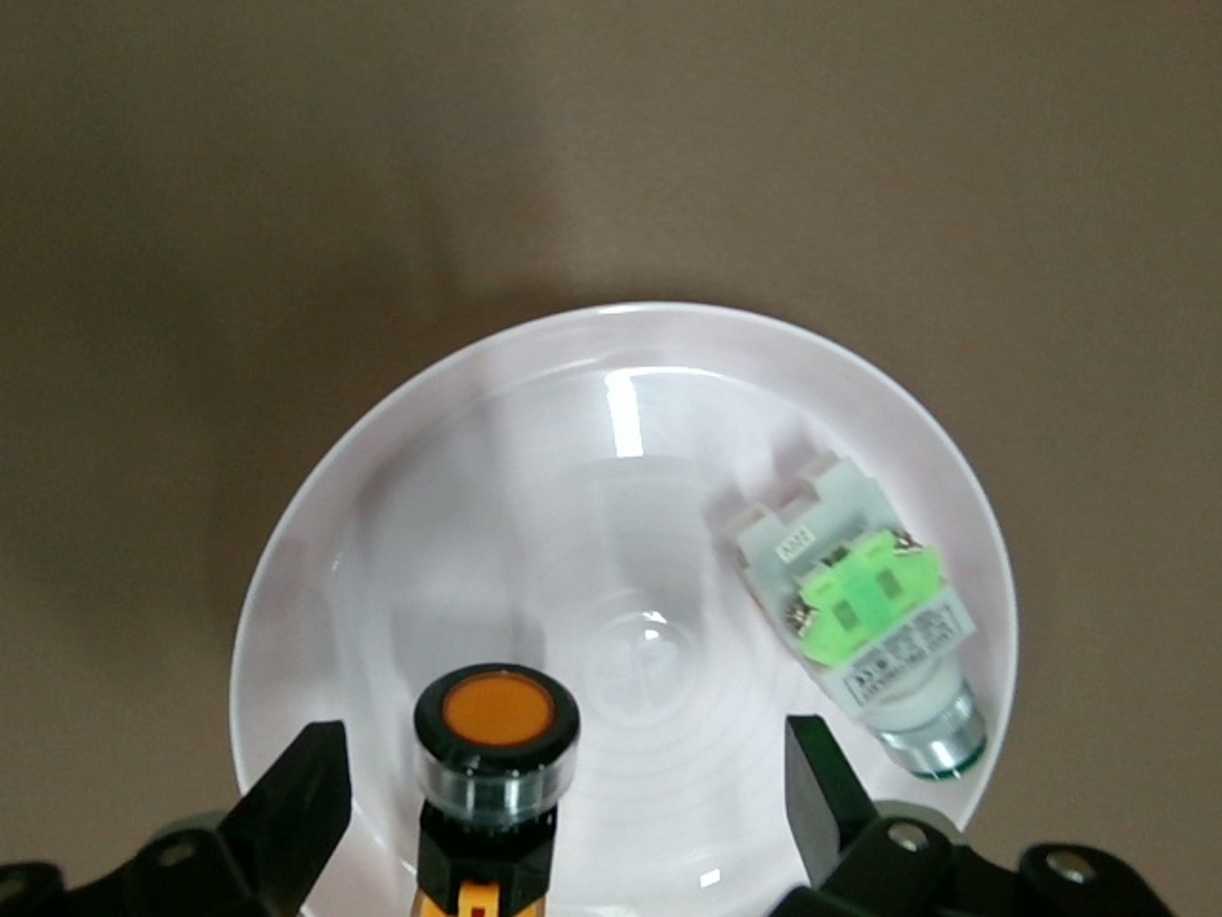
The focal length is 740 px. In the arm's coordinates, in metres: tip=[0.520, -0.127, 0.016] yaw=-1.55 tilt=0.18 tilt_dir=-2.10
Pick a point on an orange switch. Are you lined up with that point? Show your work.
Orange switch: pixel (497, 736)
Where the gripper would land: (566, 730)
Offset right in the picture: about -0.015 m
Offset up in the picture: about 0.007 m
Picture right, in the arm's axes = (cos(yaw), sin(yaw)) = (cos(-1.55), sin(-1.55)) = (0.021, -1.000)
Picture up, in the arm's axes = (-sin(yaw), cos(yaw)) = (1.000, 0.021)
Move = offset right * picture right + offset up * picture up = -0.015 * (0.021, -1.000) + 0.007 * (1.000, 0.021) = (0.007, 0.015) m
Goal = tip + move = (0.520, -0.127) + (0.007, 0.015) = (0.527, -0.112) m
Distance to move = sqrt(0.007^2 + 0.015^2) = 0.017 m
Lined up (within 0.02 m)? 0.017 < 0.02, so yes
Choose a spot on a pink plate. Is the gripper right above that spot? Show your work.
Pink plate: pixel (573, 440)
Where the gripper would land: (566, 730)
Offset right in the picture: about 0.005 m
Offset up in the picture: about 0.062 m
Picture right, in the arm's axes = (cos(yaw), sin(yaw)) = (cos(-1.55), sin(-1.55)) = (0.021, -1.000)
Picture up, in the arm's axes = (-sin(yaw), cos(yaw)) = (1.000, 0.021)
Move = offset right * picture right + offset up * picture up = 0.005 * (0.021, -1.000) + 0.062 * (1.000, 0.021) = (0.062, -0.004) m
Goal = tip + move = (0.520, -0.127) + (0.062, -0.004) = (0.582, -0.131) m
Distance to move = sqrt(0.062^2 + (-0.004)^2) = 0.062 m
Lined up (within 0.02 m)? 0.062 >= 0.02, so no
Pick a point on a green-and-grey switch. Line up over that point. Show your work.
Green-and-grey switch: pixel (862, 614)
Where the gripper would land: (566, 730)
Offset right in the picture: about 0.066 m
Offset up in the picture: about 0.025 m
Picture right, in the arm's axes = (cos(yaw), sin(yaw)) = (cos(-1.55), sin(-1.55)) = (0.021, -1.000)
Picture up, in the arm's axes = (-sin(yaw), cos(yaw)) = (1.000, 0.021)
Move = offset right * picture right + offset up * picture up = 0.066 * (0.021, -1.000) + 0.025 * (1.000, 0.021) = (0.026, -0.065) m
Goal = tip + move = (0.520, -0.127) + (0.026, -0.065) = (0.546, -0.192) m
Distance to move = sqrt(0.026^2 + (-0.065)^2) = 0.070 m
Lined up before moving (within 0.02 m)? 0.070 >= 0.02, so no
